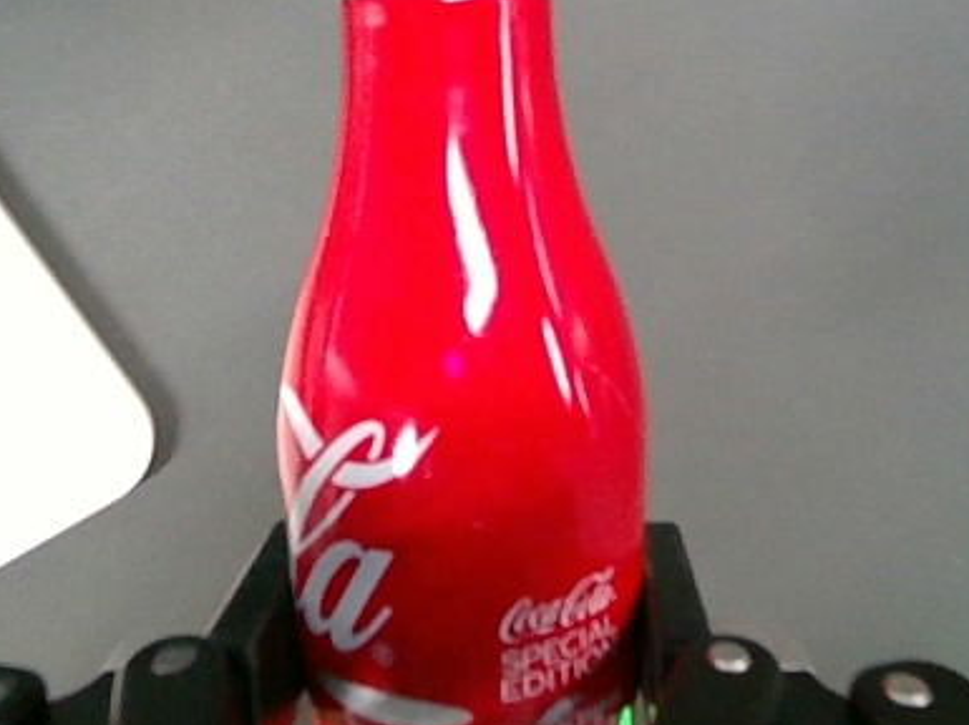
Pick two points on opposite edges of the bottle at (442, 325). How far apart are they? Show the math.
True size ≈ 4.3 cm
Edges: (293, 325), (627, 325)
Size in the image = 627 − 293 = 334 px
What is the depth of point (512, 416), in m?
0.11
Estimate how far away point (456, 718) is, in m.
0.12
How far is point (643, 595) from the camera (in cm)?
12.8
